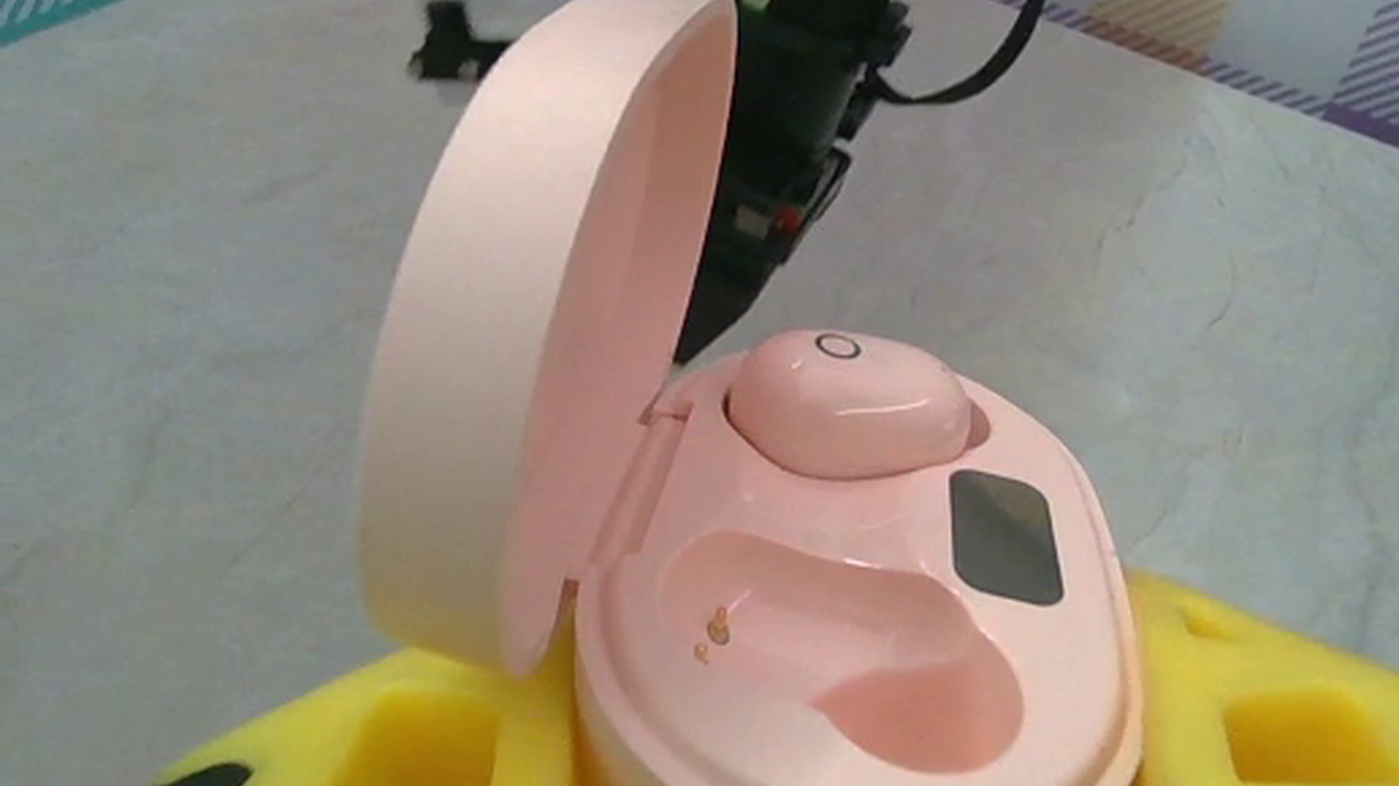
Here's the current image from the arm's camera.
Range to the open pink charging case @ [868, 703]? 6.7cm
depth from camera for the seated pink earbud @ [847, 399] 8.6cm
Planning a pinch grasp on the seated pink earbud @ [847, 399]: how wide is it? 2.1cm
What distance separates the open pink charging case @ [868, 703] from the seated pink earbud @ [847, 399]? 2.5cm
